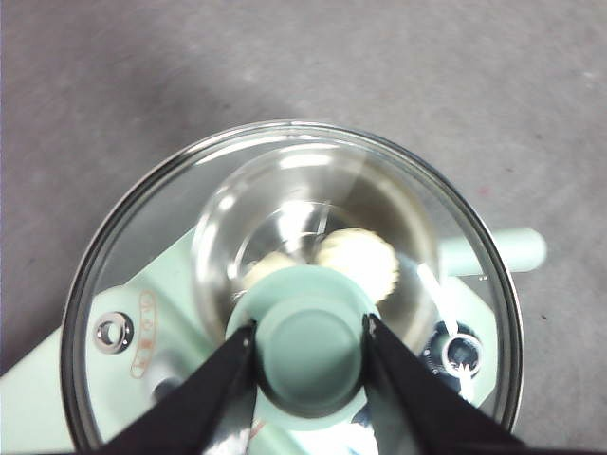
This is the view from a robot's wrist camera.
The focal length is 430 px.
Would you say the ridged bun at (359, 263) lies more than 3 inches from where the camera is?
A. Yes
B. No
A
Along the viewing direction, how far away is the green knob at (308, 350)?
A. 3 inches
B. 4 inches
B
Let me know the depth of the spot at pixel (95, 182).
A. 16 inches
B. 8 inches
A
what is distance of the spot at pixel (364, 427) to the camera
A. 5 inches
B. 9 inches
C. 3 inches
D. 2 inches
B
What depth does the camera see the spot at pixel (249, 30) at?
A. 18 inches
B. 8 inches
A
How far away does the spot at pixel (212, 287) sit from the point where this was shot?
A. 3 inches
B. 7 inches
B
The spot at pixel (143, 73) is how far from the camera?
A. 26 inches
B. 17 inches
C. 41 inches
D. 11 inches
B
